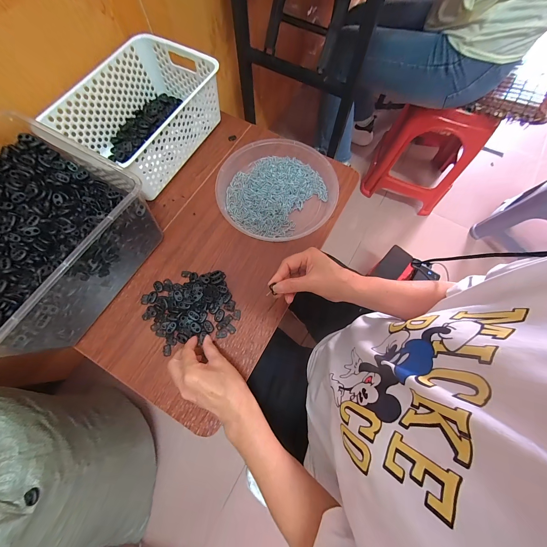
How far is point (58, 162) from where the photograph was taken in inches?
16.11

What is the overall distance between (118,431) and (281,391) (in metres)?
0.467

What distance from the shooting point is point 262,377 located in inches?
16.79

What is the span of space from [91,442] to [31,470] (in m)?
0.110

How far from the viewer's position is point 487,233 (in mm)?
1025

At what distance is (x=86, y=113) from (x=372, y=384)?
0.693m

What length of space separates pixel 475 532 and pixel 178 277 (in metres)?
0.446

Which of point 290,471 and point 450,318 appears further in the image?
point 290,471

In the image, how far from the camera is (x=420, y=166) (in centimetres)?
122.8

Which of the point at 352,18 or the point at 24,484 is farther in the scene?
the point at 352,18

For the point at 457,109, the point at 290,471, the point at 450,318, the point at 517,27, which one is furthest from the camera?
the point at 457,109

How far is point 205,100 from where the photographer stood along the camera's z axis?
48.7cm

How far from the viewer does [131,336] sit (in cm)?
41.4

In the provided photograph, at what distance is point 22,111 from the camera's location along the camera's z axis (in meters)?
0.434

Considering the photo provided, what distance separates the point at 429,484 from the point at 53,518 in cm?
61.4

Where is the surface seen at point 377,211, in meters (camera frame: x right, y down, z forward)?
(0.492, -0.292, 1.135)

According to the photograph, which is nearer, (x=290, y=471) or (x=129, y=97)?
(x=290, y=471)

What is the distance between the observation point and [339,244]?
1162 mm

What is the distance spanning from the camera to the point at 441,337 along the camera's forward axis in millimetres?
241

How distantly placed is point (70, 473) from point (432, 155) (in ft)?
5.532

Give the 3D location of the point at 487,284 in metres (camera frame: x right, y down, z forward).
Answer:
(0.240, 0.012, 0.270)

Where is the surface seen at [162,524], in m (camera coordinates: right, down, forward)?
(-0.335, 0.755, 0.723)

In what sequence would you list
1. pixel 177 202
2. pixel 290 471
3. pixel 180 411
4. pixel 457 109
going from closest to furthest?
pixel 290 471, pixel 180 411, pixel 177 202, pixel 457 109
